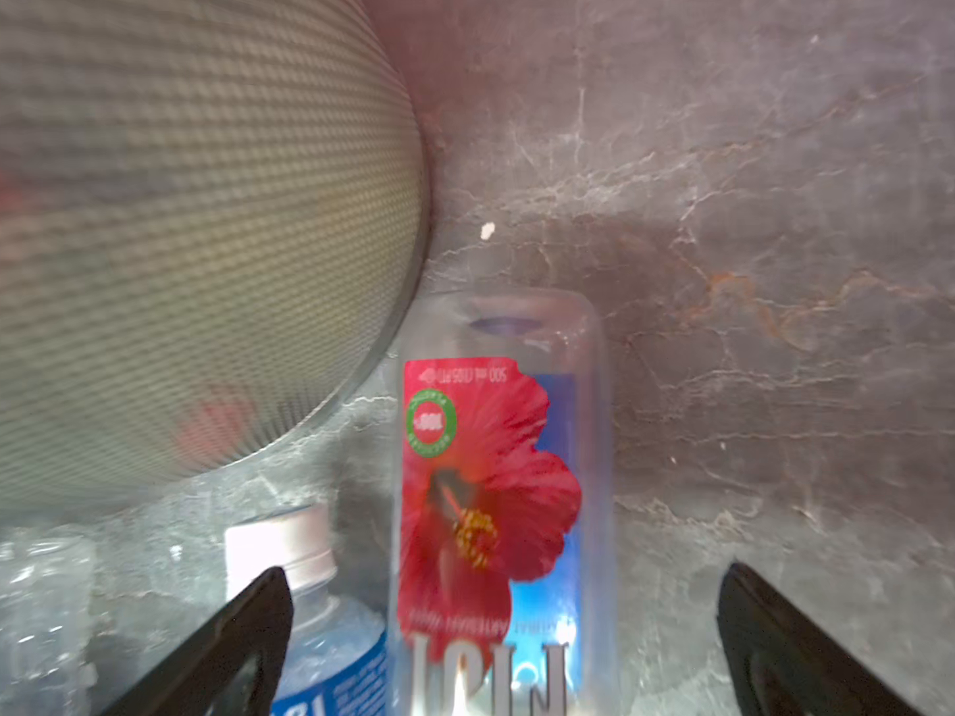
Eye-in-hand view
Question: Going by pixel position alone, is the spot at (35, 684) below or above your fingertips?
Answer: Below.

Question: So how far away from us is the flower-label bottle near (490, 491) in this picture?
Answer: Approximately 4.3in.

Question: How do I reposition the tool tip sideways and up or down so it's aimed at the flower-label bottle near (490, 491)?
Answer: 0.1in left, then 0.4in up.

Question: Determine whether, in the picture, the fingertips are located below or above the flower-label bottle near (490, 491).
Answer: Below.

